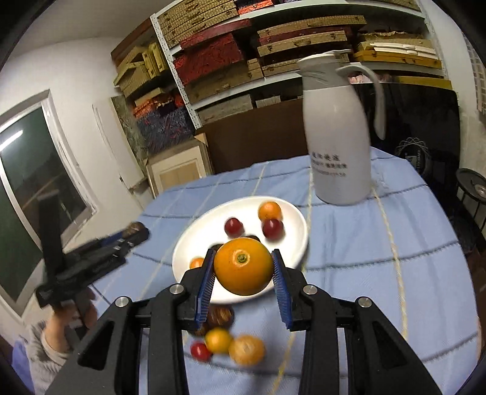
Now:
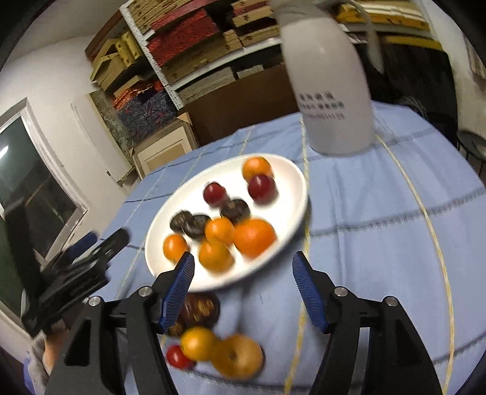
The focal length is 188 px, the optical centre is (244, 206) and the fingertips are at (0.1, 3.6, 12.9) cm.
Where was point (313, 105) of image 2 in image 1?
[321, 163]
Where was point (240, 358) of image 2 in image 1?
[250, 349]
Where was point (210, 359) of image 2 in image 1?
[228, 351]
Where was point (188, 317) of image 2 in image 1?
[212, 320]
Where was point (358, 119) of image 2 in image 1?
[357, 177]
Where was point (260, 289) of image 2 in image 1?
[266, 306]
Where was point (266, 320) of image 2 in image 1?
[268, 327]
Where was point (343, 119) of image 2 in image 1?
[344, 177]
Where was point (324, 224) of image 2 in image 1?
[317, 262]
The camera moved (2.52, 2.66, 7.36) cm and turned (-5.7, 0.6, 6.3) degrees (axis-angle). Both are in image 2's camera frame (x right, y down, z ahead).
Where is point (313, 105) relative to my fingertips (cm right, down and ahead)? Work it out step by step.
In image 1: (321, 163)
Lens distortion: too large to triangulate
Depth ≈ 24.8 cm
Right of the camera ≈ 10.7 cm
Down from the camera ≈ -15.9 cm
Offset = (right, down, depth) - fingertips = (10.7, -15.9, 24.8) - (0.1, 3.6, 12.9) = (10.6, -19.5, 11.9) cm
Between the fingers? no
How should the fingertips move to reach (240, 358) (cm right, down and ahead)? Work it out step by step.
In image 1: (250, 349)
Lens distortion: too large to triangulate
Depth ≈ 11.0 cm
Right of the camera ≈ -0.3 cm
Down from the camera ≈ 11.8 cm
Offset = (right, down, depth) - fingertips = (-0.3, 11.8, 11.0) - (0.1, 3.6, 12.9) = (-0.4, 8.2, -1.9) cm
Between the fingers? no
